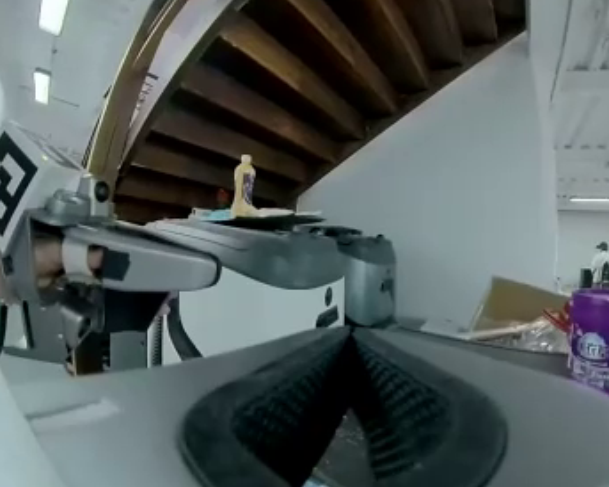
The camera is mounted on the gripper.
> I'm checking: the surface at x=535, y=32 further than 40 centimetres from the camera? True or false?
true
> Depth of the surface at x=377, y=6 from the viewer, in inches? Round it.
33 inches
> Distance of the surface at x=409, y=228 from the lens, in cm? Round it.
156 centimetres
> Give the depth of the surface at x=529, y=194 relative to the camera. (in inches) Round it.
45 inches
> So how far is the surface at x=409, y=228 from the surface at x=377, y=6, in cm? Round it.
123 centimetres
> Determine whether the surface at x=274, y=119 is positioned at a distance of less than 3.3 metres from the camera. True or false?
true
